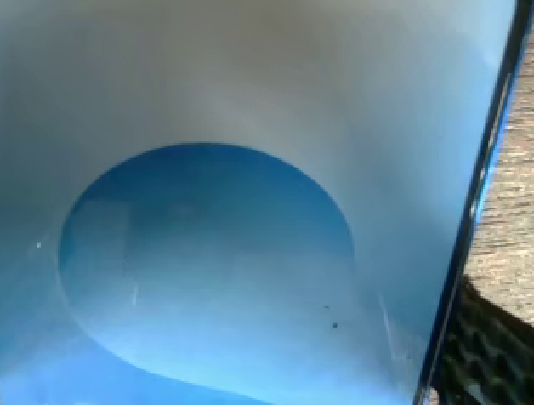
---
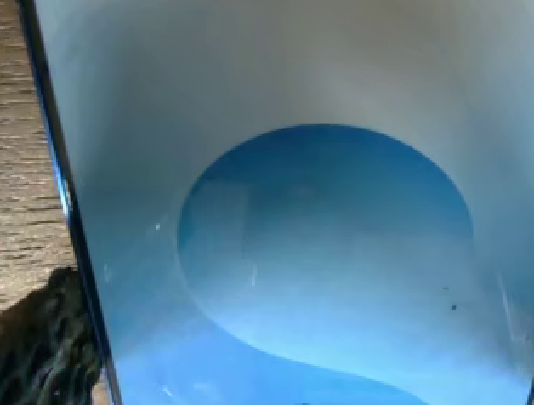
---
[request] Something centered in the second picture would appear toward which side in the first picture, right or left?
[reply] left
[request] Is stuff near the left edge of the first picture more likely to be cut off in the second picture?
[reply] no
